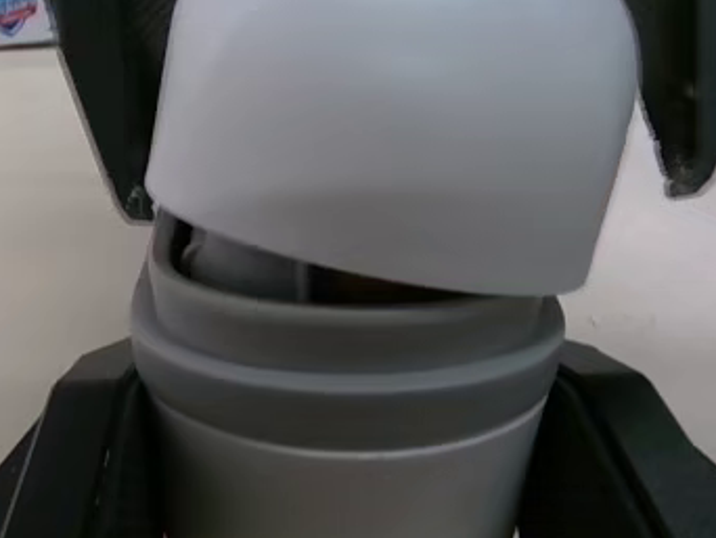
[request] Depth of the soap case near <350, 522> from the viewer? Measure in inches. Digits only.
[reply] 2.8
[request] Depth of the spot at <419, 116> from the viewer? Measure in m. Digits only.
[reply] 0.063
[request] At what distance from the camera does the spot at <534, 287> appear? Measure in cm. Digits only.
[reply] 6.9
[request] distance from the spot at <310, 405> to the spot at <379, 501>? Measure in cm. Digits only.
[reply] 1.1
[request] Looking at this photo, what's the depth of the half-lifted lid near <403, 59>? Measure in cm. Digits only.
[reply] 6.3
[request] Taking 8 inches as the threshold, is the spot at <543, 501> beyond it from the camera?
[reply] no
